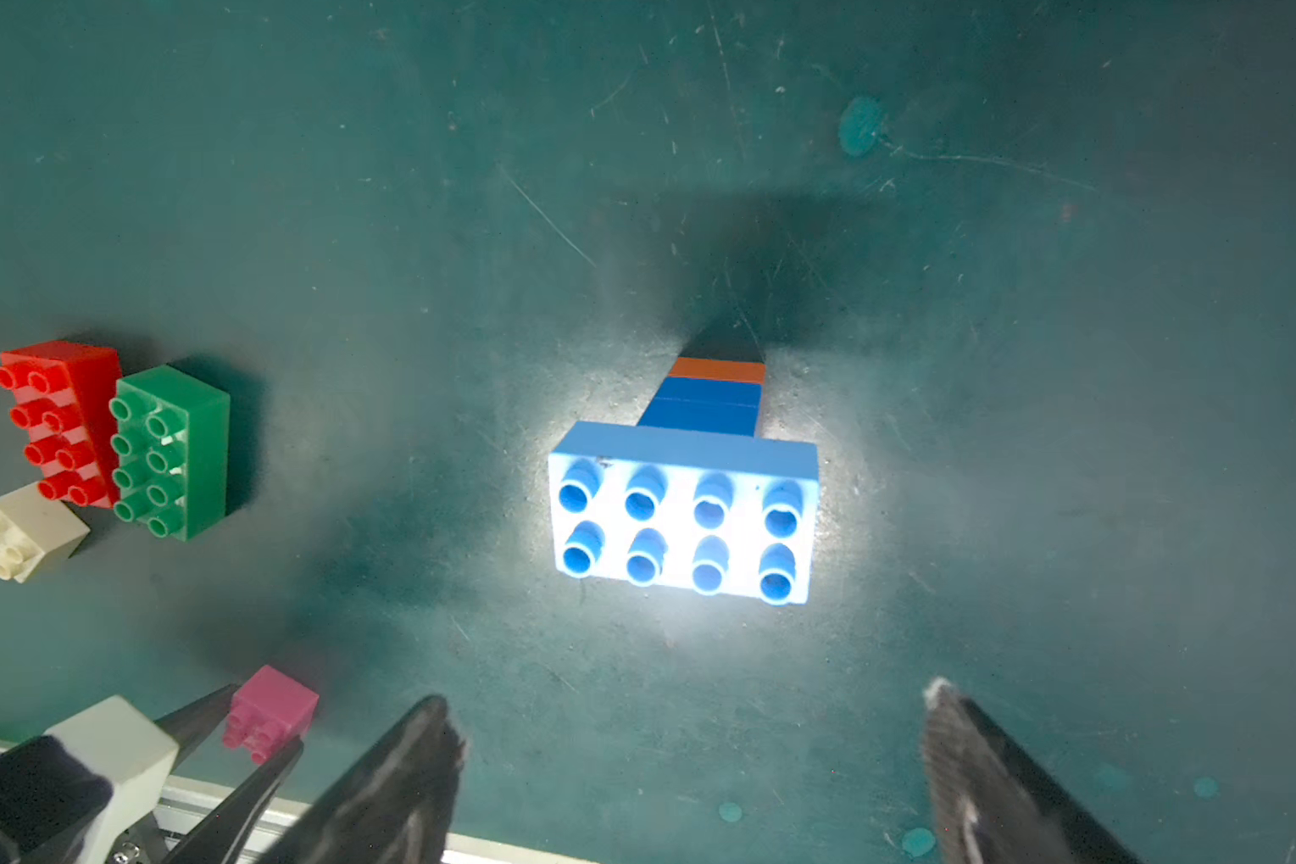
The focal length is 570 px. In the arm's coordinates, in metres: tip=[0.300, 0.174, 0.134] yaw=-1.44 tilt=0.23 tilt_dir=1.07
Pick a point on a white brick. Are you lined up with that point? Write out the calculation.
White brick: pixel (25, 532)
Going straight down, the gripper lands at: (704, 583)
Gap right in the picture ~ -0.342 m
Gap up in the picture ~ -0.064 m (as if seen from straight overhead; perspective puts the point's pixel above the landing spot)
Picture right, in the arm's axes = (cos(yaw), sin(yaw)) = (cos(-1.44), sin(-1.44)) = (0.130, -0.991)
Picture up, in the arm's axes = (-sin(yaw), cos(yaw)) = (0.991, 0.130)
Move = gap right * picture right + gap up * picture up = -0.342 * (0.130, -0.991) + (-0.064) * (0.991, 0.130) = (-0.108, 0.331) m
New position = tip + move = (0.300, 0.174) + (-0.108, 0.331) = (0.192, 0.505) m
Distance to move = sqrt((-0.108)**2 + 0.331**2) = 0.348 m
Lined up (within 0.02 m)? 0.348 >= 0.02, so no
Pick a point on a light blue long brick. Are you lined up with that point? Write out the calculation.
Light blue long brick: pixel (683, 515)
Going straight down, the gripper lands at: (704, 583)
Gap right in the picture ~ -0.006 m
Gap up in the picture ~ 0.015 m
Picture right, in the arm's axes = (cos(yaw), sin(yaw)) = (cos(-1.44), sin(-1.44)) = (0.130, -0.991)
Picture up, in the arm's axes = (-sin(yaw), cos(yaw)) = (0.991, 0.130)
Move = gap right * picture right + gap up * picture up = -0.006 * (0.130, -0.991) + 0.015 * (0.991, 0.130) = (0.014, 0.008) m
New position = tip + move = (0.300, 0.174) + (0.014, 0.008) = (0.314, 0.182) m
Distance to move = sqrt(0.014**2 + 0.008**2) = 0.016 m
Lined up (within 0.02 m)? 0.016 < 0.02, so yes
